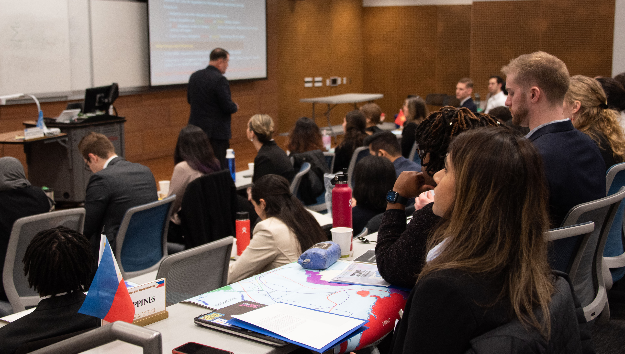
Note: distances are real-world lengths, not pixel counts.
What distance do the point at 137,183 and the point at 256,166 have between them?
3.38 ft

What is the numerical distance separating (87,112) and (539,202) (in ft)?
18.5

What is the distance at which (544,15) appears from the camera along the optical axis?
893 cm

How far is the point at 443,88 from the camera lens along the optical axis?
12.3 meters

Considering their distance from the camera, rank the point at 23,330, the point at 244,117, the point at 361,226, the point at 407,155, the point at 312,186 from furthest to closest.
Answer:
the point at 244,117 > the point at 407,155 > the point at 312,186 > the point at 361,226 > the point at 23,330

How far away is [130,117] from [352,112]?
13.6 feet

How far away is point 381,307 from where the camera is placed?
64.4 inches

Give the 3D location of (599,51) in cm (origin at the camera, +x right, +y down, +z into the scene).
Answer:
(435, -190, 871)

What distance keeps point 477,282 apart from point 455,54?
1161 cm

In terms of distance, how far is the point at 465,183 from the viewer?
1.13m

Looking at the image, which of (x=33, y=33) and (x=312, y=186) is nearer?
(x=312, y=186)

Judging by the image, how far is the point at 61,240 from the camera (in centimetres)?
162

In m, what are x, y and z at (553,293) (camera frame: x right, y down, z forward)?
(0.48, 0.23, 1.14)

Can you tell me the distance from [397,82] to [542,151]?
1080cm

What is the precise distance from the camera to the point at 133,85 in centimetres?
793

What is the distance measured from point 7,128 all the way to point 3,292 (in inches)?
179

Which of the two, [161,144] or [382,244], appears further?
[161,144]

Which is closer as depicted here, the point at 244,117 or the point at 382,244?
the point at 382,244

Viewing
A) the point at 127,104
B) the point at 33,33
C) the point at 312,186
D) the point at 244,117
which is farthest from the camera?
the point at 244,117

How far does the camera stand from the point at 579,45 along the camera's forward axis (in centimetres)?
884

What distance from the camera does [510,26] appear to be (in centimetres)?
914

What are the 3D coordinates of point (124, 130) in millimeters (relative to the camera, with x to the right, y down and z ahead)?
(-2302, -564, 6834)

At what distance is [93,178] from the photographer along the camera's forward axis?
3.26 metres
